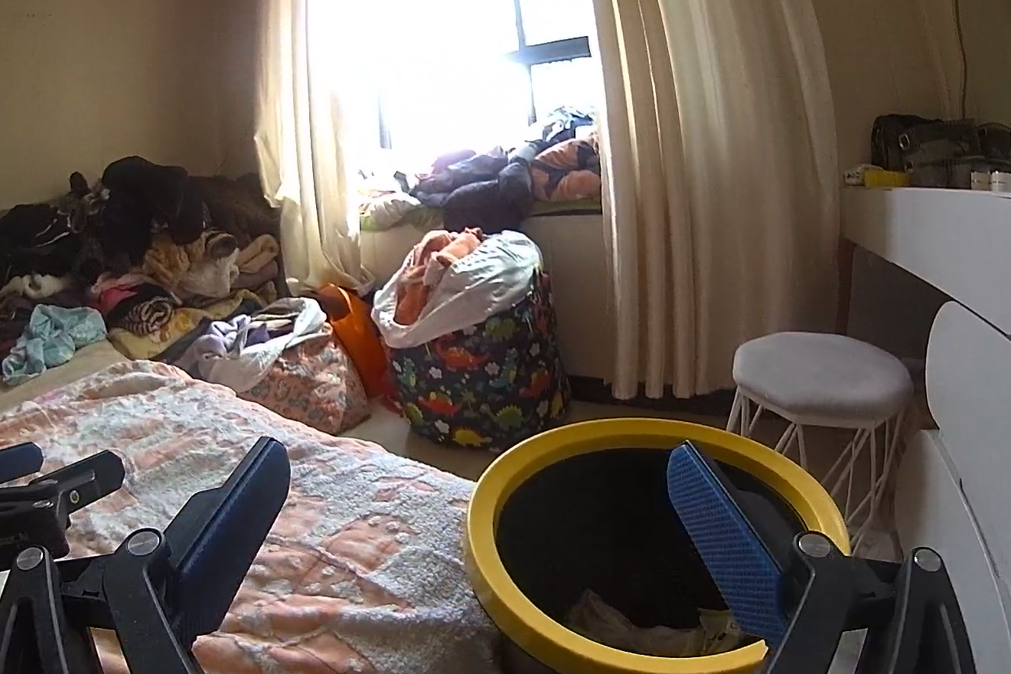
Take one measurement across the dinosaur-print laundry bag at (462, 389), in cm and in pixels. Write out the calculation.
Real size ≈ 50.4 cm
Edges: (407, 417), (556, 342)
Size in pixels = √((556 − 407)² + (417 − 342)²) = 167 px
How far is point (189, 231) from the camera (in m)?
1.539
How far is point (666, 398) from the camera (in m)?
1.364
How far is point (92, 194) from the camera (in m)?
1.363
